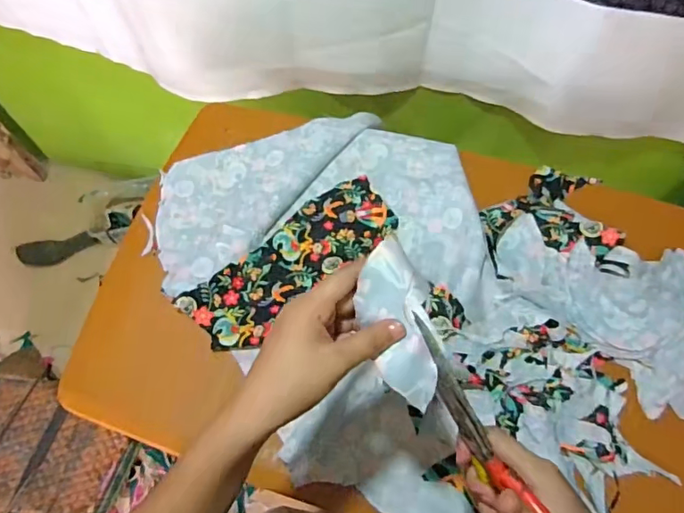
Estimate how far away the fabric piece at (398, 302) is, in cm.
34.1
